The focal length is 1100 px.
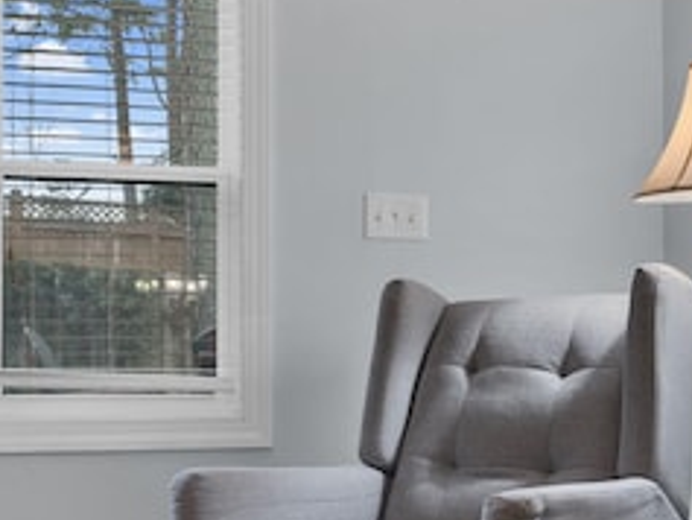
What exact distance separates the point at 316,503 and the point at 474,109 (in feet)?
4.06

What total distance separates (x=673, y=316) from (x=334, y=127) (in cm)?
114

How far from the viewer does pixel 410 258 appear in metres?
2.82

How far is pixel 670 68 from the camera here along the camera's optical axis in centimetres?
293

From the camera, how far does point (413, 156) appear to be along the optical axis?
2841 millimetres

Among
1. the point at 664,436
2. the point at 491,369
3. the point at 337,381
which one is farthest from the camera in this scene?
the point at 337,381

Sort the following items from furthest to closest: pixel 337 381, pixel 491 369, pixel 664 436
1. pixel 337 381
2. pixel 491 369
3. pixel 664 436

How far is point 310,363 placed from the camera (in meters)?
2.75

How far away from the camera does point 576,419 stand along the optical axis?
81.8 inches

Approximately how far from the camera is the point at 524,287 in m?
2.87

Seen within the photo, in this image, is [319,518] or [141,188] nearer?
[319,518]

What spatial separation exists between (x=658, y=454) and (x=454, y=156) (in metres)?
1.16

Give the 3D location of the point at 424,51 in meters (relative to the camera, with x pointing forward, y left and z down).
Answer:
(2.87, -0.21, -0.53)

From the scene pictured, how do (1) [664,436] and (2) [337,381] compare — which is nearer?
(1) [664,436]

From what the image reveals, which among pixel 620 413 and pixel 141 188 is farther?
pixel 141 188

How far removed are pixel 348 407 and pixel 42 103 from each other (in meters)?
1.05

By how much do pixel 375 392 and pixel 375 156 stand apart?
2.42ft

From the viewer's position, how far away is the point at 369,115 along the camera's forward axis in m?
2.83

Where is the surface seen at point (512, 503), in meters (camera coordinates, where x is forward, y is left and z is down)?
(1.51, -0.23, 0.34)

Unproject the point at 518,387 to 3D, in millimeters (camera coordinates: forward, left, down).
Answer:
(2197, -349, 257)

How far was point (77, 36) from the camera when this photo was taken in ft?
9.09

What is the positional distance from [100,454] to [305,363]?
537 mm

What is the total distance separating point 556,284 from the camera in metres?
2.89
